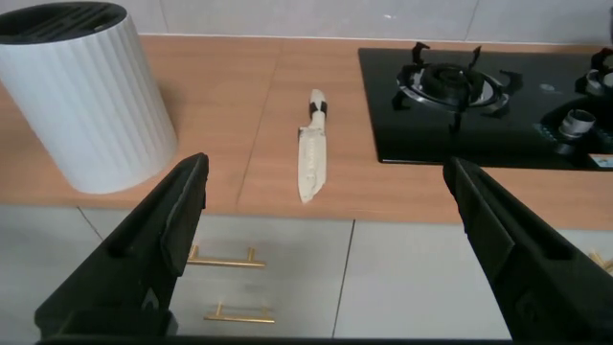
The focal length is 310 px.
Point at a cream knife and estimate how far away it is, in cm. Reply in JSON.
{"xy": [314, 145], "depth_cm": 49.1}
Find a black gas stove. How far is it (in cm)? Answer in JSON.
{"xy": [488, 86], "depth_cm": 65.0}
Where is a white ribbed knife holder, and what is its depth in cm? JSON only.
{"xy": [86, 96], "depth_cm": 33.4}
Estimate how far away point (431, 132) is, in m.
0.541
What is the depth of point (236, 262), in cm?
53.1
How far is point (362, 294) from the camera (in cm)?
65.8
